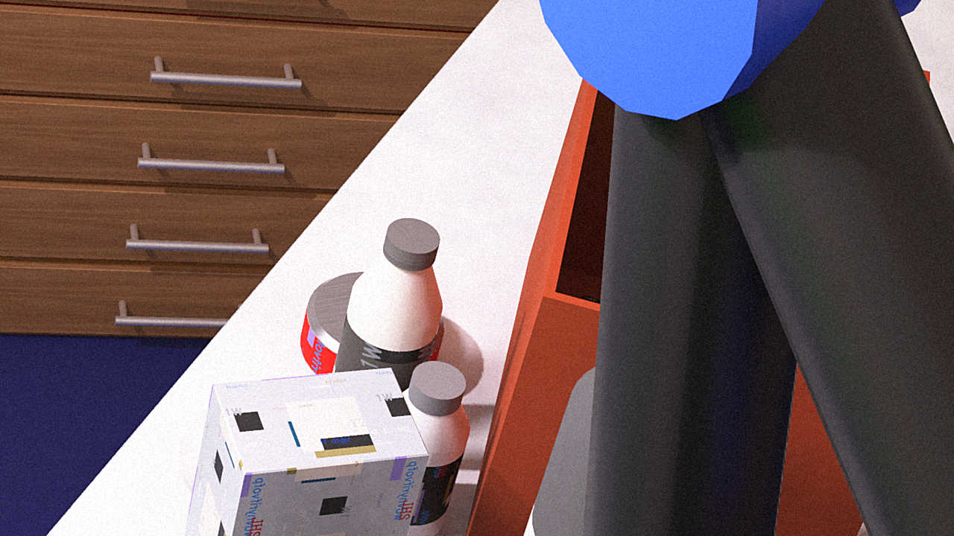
Prompt: What's nearer the camera in this picture, pixel (586, 220) or pixel (678, 73)? Use a full sentence.
Response: Pixel (586, 220) and pixel (678, 73) differ in depth, and the closer of them is pixel (678, 73).

Prompt: Can you tell me whether pixel (621, 518) or pixel (902, 168) is closer to the camera? Use a full sentence.
Response: In the comparison between pixel (621, 518) and pixel (902, 168), the closer to the camera is pixel (902, 168).

Prompt: Which has the lower depth value, pixel (438, 352) or pixel (746, 144)? Use a full sentence.
Response: Of pixel (438, 352) and pixel (746, 144), the camera is closer to pixel (746, 144).

Prompt: Estimate the distance between the camera and pixel (669, 171). Use a full sentence.
Response: The distance from the camera to pixel (669, 171) is 654 mm.

